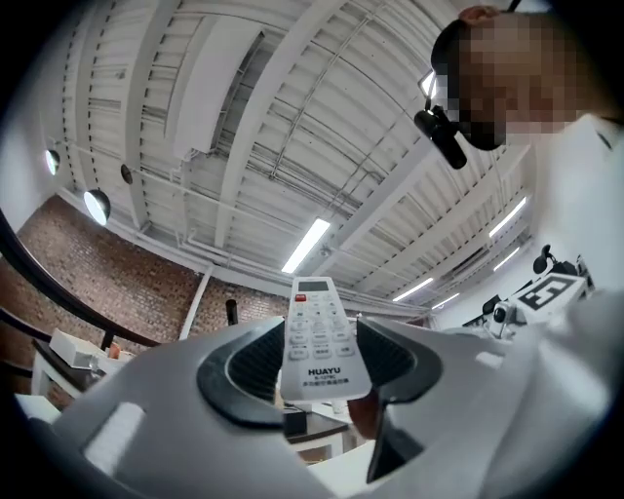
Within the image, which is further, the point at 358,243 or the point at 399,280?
the point at 399,280

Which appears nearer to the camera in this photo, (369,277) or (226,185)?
(226,185)

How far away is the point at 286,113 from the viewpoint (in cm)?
132.3

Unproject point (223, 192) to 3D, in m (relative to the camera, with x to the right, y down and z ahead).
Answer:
(-1.184, -0.693, 1.655)

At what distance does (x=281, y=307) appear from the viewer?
2783 millimetres

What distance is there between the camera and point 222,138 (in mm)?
1406

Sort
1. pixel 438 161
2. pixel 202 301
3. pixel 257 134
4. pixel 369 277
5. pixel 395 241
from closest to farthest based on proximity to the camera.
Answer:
pixel 257 134
pixel 438 161
pixel 202 301
pixel 395 241
pixel 369 277

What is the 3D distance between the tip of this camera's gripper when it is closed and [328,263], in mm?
2549

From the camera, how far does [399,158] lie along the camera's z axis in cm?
169.6

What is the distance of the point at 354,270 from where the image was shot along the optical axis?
342.9cm

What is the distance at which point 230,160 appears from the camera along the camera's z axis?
1.393 m

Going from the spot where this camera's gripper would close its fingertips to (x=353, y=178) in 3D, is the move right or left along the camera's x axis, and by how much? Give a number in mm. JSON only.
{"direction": "right", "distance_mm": 506}

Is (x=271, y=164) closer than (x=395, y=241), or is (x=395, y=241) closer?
(x=271, y=164)

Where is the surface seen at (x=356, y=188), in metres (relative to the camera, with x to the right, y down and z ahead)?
(0.579, -0.842, 2.029)

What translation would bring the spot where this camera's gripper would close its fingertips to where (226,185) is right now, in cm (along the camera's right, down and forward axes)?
(-111.9, -81.0, 148.8)

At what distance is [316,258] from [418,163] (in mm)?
2277

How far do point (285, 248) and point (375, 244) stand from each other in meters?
1.797

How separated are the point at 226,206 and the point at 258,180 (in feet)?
1.834

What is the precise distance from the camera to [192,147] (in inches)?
45.82

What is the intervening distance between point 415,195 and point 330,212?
1448 millimetres

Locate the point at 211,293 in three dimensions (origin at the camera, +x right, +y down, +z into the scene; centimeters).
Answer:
(-183.2, 82.6, 220.0)

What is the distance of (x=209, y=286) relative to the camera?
2258 mm

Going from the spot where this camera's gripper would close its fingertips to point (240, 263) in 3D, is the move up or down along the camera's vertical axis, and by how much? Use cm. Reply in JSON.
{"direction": "down", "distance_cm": 25.7}

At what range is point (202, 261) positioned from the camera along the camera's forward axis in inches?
91.70

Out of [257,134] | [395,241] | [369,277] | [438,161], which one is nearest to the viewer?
[257,134]

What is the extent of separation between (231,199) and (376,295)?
4.724m

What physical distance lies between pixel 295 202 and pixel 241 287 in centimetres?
188.1
